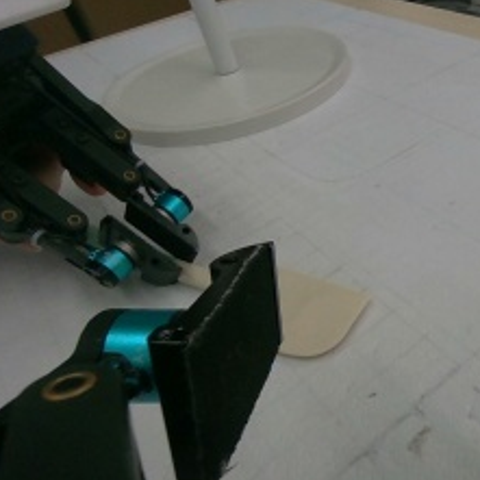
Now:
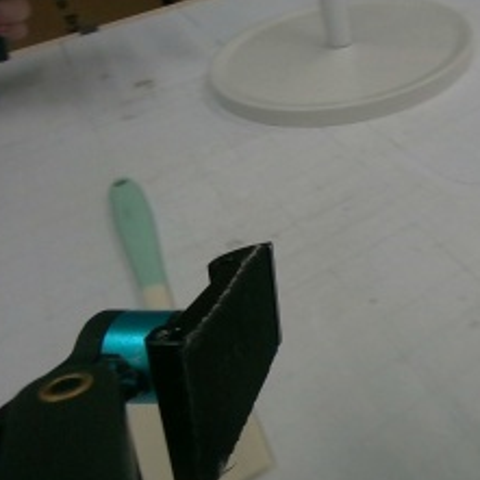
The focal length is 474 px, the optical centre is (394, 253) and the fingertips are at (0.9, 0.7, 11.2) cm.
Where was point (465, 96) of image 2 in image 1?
[337, 108]
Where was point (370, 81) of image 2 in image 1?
[250, 101]
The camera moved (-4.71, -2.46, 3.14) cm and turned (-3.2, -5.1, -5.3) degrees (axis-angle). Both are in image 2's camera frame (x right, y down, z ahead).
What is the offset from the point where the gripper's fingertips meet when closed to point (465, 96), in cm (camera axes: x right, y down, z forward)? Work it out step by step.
Same point in image 1: (337, 108)
Lens distortion: small
With the camera's turn undone = (337, 108) rotated by (3.2, 5.1, 5.3) degrees = (394, 77)
Shift in x = 394 - 465 = -71 px
Pixels from centre = 394 - 394 = 0 px
Depth = (focal length * move right - pixels from centre * move ahead) / shift = (474 * (-4.71) - 0 * 3.14) / (-71) = (-2232.54 - 0) / (-71) = -2232.54 / (-71) = 31.4 cm
Right of the camera = (x - centre x) * depth / focal length = (465 - 394) * 31.4 / 474 = 4.7 cm
Down from the camera = (y - centre y) * depth / focal length = (96 - 253) * 31.4 / 474 = -10.4 cm
From the fingertips = (right, down, depth) - fingertips = (4.7, -10.4, 31.4) - (0.9, 0.7, 11.2) = (3.8, -11.1, 20.2) cm
Between the fingers? no
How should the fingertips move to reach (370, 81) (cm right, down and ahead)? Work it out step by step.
Same point in image 1: (250, 101)
Lens distortion: small
With the camera's turn undone = (250, 101) rotated by (3.2, 5.1, 5.3) degrees = (308, 64)
Shift in x = 308 - 370 = -62 px
Pixels from centre = 308 - 394 = -86 px
Depth = (focal length * move right - pixels from centre * move ahead) / shift = (474 * (-4.71) - (-86) * 3.14) / (-62) = (-2232.54 - (-270.04)) / (-62) = -1962.5 / (-62) = 31.7 cm
Right of the camera = (x - centre x) * depth / focal length = (370 - 394) * 31.7 / 474 = -1.6 cm
Down from the camera = (y - centre y) * depth / focal length = (81 - 253) * 31.7 / 474 = -11.5 cm
From the fingertips = (right, down, depth) - fingertips = (-1.6, -11.5, 31.7) - (0.9, 0.7, 11.2) = (-2.5, -12.2, 20.5) cm
Between the fingers? no
